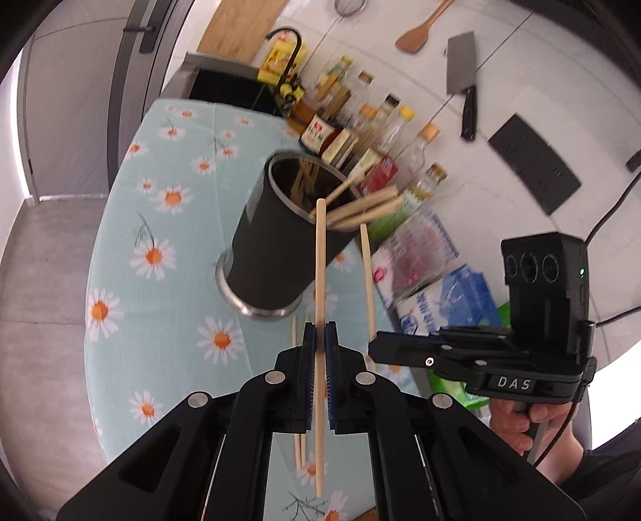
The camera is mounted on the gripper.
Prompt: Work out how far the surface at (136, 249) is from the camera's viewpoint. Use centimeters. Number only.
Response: 24.4

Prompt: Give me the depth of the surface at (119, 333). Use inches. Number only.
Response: 7.4

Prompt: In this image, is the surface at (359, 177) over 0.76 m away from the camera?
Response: No

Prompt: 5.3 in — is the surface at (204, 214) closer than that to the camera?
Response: No

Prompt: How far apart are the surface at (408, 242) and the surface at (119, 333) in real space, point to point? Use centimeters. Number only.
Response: 42.1

